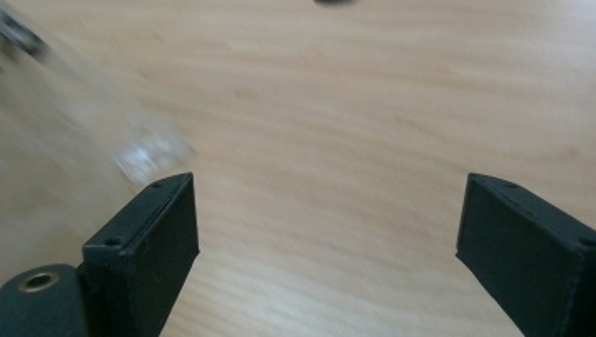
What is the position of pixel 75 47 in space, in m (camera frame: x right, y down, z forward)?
(-0.206, -0.112, 0.332)

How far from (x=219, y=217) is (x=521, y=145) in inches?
6.81

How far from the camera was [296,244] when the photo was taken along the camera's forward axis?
182 millimetres

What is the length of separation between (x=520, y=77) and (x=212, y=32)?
0.796 feet

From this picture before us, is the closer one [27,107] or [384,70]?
[27,107]

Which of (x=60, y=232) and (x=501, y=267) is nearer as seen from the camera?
(x=501, y=267)

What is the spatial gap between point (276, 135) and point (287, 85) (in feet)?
0.159

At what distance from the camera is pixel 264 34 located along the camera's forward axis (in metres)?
0.305

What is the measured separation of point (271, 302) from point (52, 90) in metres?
0.123

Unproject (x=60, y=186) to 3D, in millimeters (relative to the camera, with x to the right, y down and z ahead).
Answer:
(-82, 6, 124)

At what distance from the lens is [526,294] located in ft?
0.249

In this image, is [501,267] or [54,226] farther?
[54,226]

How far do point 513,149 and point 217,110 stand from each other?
0.185 metres

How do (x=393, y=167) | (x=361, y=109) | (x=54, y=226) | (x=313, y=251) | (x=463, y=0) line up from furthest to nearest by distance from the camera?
1. (x=463, y=0)
2. (x=361, y=109)
3. (x=393, y=167)
4. (x=313, y=251)
5. (x=54, y=226)

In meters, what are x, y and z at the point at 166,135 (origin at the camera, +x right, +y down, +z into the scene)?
(-0.087, -0.021, 0.238)

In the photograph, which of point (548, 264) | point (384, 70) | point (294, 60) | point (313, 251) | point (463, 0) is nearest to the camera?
point (548, 264)

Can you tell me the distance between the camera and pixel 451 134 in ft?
0.703

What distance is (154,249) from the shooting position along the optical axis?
0.242 ft

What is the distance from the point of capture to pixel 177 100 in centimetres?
26.4

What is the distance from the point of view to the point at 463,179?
0.194 meters

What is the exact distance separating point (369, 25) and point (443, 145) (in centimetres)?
13.6

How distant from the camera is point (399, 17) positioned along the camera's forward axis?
0.973 ft

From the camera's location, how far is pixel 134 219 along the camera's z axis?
75mm
